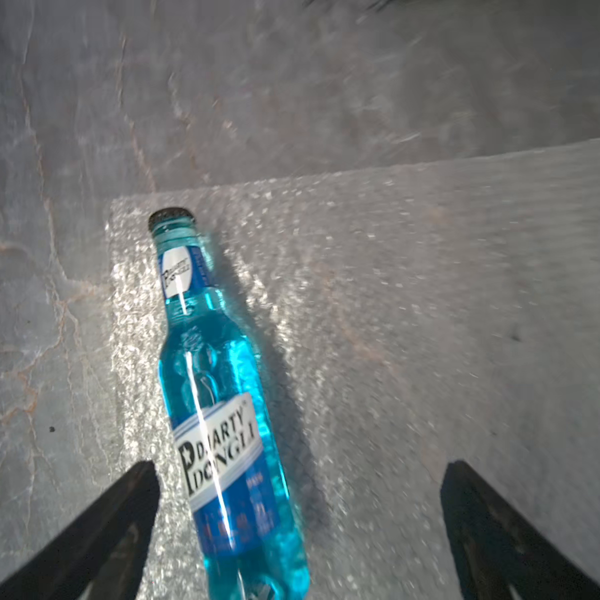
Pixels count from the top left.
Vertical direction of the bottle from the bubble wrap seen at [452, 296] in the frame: down
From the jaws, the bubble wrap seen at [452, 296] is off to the right as seen in the photo.
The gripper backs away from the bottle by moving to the right.
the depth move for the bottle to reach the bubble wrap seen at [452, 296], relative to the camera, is farther
